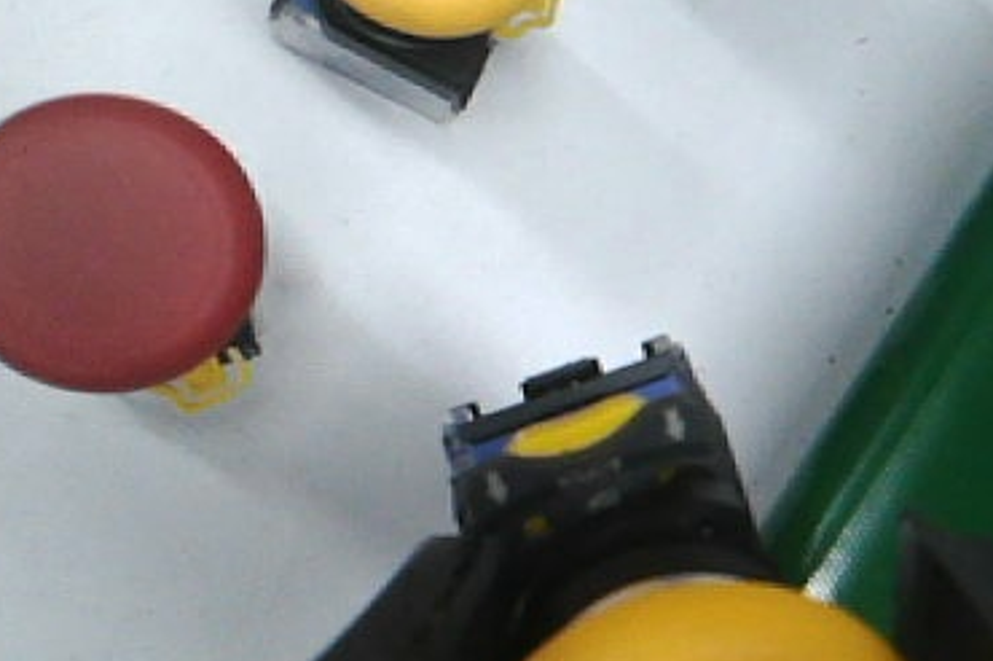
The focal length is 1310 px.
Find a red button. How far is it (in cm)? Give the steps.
Pixel: (97, 245)
Edge pixels: (100, 95), (100, 390)
Span in the image = 390 - 95 = 295 px
Real span ~ 3.8 cm
Distance = focal length * real span / span in the image = 1310 * 3.8 / 295 = 16.9 cm
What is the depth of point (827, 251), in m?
0.277
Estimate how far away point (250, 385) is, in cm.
24.4
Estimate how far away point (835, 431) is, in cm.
21.1
